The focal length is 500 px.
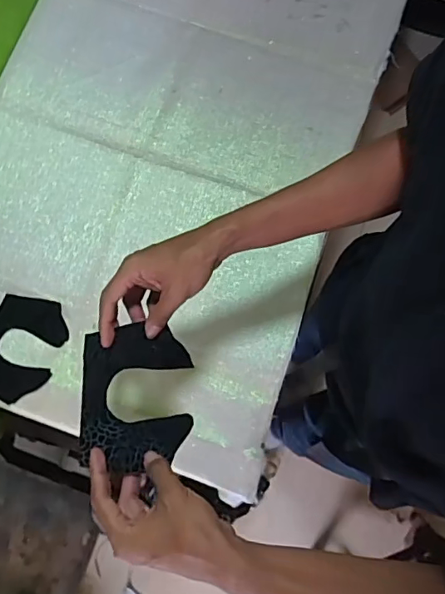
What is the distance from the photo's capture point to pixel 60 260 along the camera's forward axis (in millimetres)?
783

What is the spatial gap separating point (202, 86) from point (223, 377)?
480 millimetres

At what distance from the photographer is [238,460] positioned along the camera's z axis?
0.75 meters

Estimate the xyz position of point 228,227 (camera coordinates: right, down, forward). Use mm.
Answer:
(6, -70, 485)

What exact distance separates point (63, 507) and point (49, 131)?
1.898ft

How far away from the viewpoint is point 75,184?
799 mm

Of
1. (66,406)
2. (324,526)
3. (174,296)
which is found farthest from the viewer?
(324,526)

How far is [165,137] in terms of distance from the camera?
0.80m

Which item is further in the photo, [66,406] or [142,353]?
[66,406]

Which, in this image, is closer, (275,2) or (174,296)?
(174,296)

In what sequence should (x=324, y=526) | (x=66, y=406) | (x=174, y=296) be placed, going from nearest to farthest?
(x=174, y=296)
(x=66, y=406)
(x=324, y=526)

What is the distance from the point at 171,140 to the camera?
0.81 m

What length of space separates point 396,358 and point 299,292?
40.1 centimetres

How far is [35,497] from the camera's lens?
76.2cm

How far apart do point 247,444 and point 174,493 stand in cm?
32.3

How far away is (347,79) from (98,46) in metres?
0.43

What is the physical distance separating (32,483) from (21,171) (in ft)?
1.57

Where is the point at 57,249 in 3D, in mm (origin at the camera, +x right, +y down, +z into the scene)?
(-259, -78, 785)

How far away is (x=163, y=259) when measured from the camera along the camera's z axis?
47.9 centimetres

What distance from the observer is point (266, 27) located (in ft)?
2.71

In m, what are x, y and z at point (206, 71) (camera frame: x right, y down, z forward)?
(-0.027, -0.385, 0.816)

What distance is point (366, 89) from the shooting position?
2.643ft

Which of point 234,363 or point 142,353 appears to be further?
point 234,363
